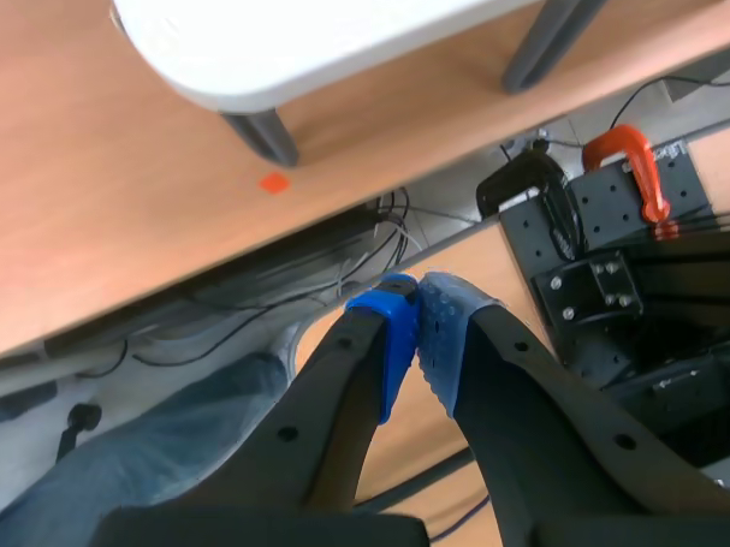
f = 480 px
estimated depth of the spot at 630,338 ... 0.439 m
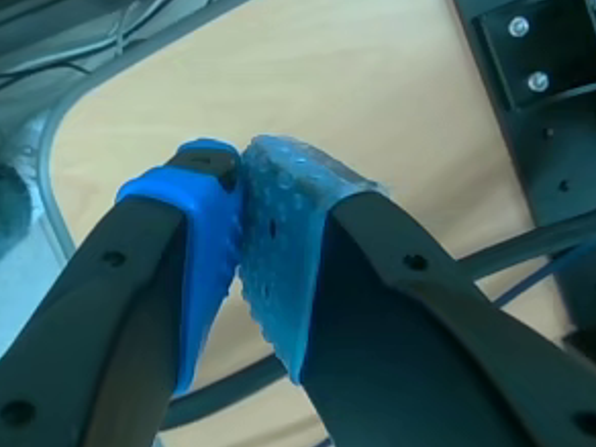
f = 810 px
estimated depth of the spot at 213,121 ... 0.429 m
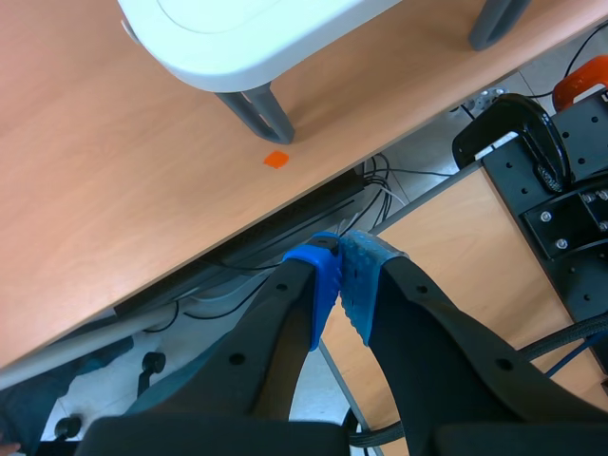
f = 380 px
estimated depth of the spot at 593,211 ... 0.345 m
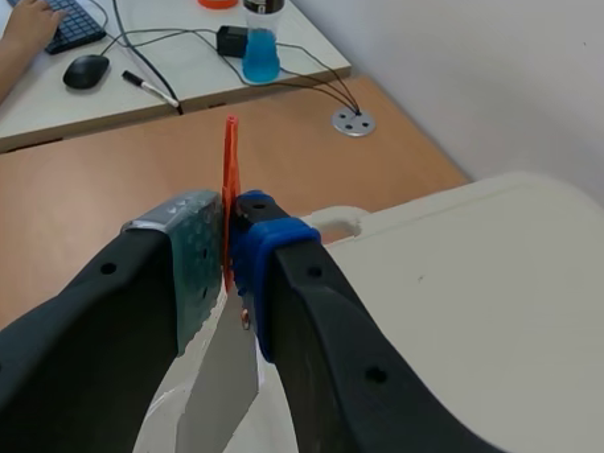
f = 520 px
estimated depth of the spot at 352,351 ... 0.070 m
